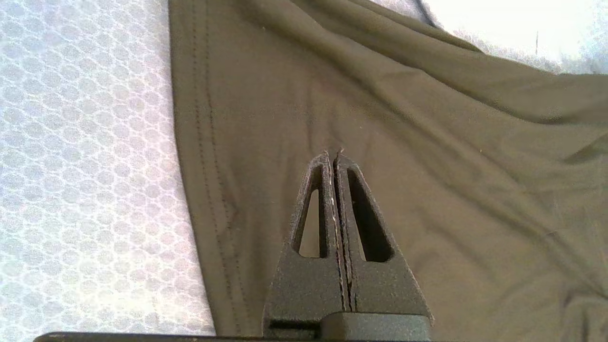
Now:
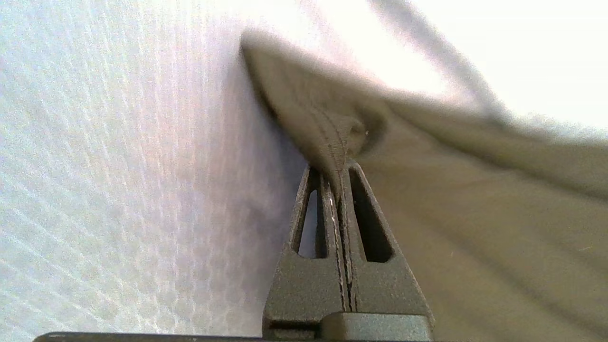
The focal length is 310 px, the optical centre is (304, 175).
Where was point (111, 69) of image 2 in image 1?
out of view
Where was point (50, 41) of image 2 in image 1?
out of view
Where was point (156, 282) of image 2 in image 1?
[91, 115]
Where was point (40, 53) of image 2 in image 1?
out of view
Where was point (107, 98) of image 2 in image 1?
out of view
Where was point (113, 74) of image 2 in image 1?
out of view
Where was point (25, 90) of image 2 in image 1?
out of view
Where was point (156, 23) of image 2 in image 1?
out of view
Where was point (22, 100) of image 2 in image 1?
out of view
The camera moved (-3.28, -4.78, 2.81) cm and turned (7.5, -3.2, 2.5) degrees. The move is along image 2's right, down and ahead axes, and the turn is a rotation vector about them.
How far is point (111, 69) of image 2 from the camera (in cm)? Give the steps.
Same point in image 1: out of view, so can't triangulate
Estimated depth ≈ 12.1 cm
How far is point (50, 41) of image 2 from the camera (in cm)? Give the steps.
Same point in image 1: out of view, so can't triangulate
Estimated depth ≈ 11.4 cm
